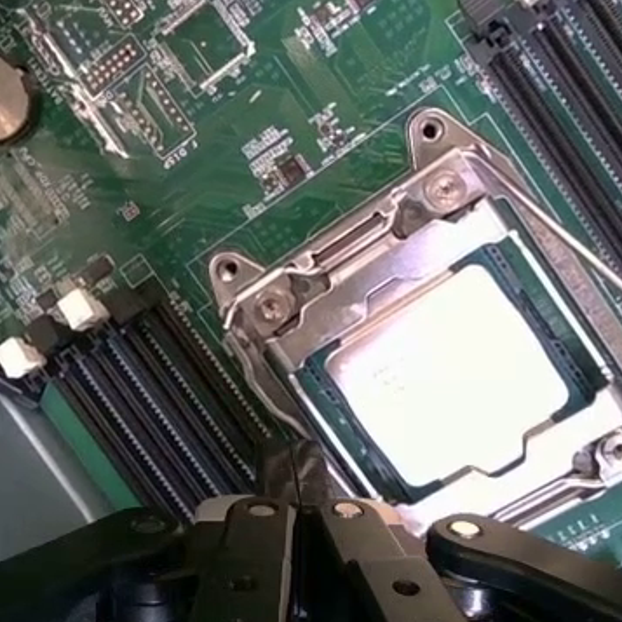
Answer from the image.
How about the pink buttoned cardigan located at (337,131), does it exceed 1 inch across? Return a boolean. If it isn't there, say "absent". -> absent
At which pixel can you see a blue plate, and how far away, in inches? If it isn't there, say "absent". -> absent
Please tell me the depth of the cpu located at (460,368) as seen from the camera. Measure in inches. If it isn't there, say "absent". -> 5.9 inches or so.
